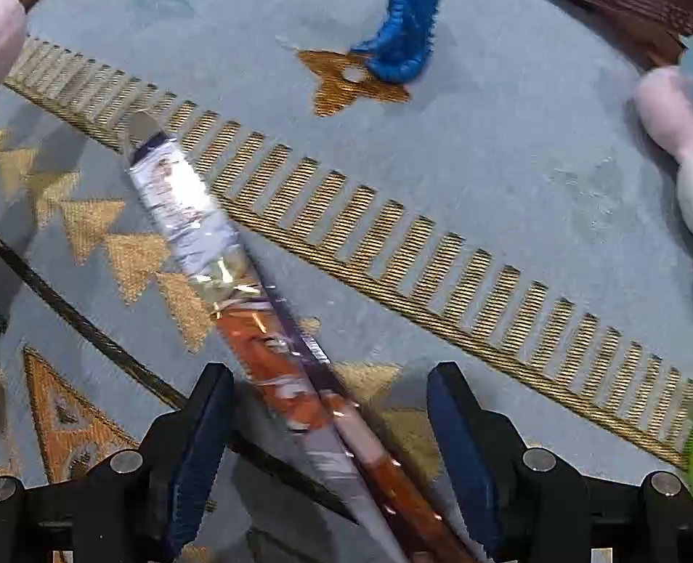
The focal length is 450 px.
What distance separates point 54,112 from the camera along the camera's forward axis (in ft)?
0.46

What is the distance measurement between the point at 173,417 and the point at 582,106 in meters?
0.16

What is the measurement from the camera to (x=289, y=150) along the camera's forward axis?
0.13m

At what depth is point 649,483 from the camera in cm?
6.3

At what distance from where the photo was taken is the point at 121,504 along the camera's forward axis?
0.06 metres

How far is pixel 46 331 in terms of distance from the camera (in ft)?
0.39

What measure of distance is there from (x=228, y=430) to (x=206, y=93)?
109 mm

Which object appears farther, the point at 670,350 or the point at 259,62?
the point at 259,62

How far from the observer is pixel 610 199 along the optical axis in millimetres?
128

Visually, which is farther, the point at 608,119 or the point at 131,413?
the point at 608,119

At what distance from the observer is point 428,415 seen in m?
0.11

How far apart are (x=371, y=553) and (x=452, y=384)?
0.05m

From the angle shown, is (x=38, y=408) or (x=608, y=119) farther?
(x=608, y=119)

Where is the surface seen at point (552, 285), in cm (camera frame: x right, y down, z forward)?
(6.0, 0.2, 12.2)

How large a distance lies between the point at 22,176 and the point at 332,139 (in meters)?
0.12

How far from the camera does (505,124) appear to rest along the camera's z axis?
0.14 meters

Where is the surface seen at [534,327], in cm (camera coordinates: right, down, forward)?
(5.3, 1.3, 11.9)

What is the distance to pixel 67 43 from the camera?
0.15 metres

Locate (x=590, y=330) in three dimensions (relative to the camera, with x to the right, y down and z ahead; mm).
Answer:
(72, 15, 118)

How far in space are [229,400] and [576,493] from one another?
0.08m

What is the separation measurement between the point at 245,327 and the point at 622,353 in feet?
0.37
